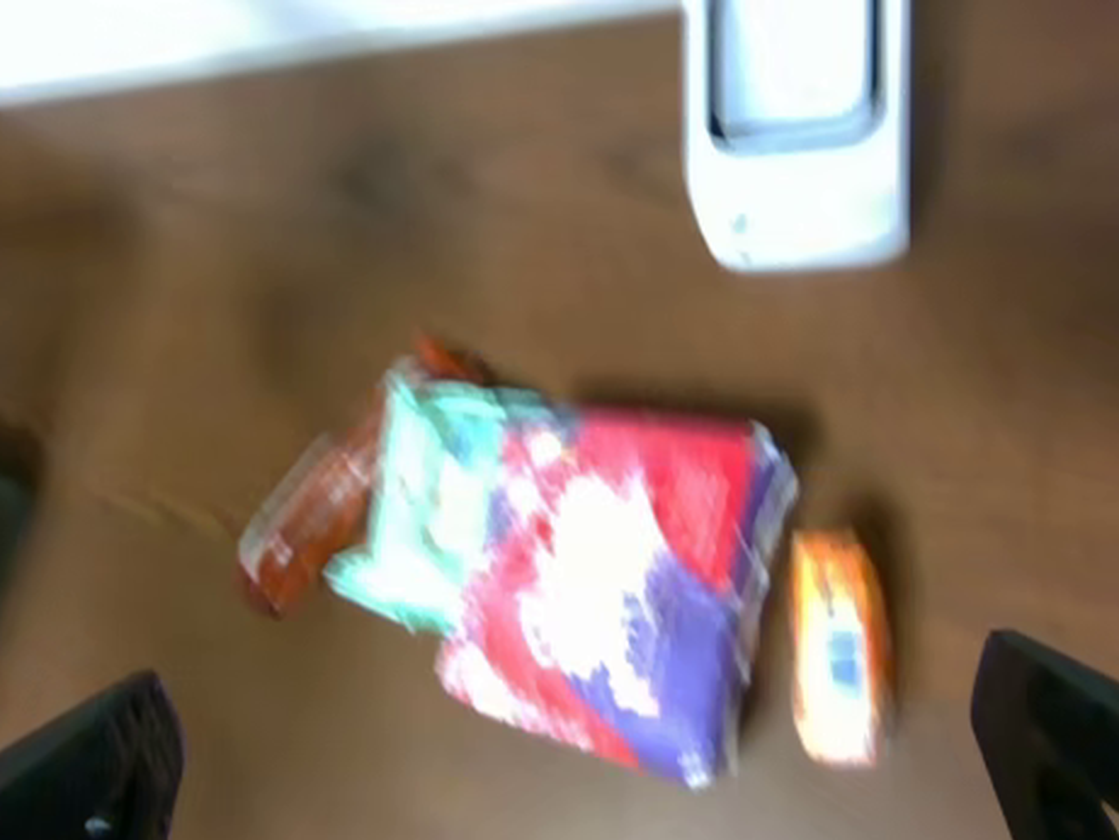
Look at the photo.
Input: Is the orange packet at <838, 598> small enough across to fit a 0.022 m opening?
Output: No
Input: How long is the orange packet at <838, 598>, as best you can tell? Give it in metres.
Output: 0.081
Input: Depth estimate for the orange packet at <838, 598>, please. Give it in metres.
Output: 0.281
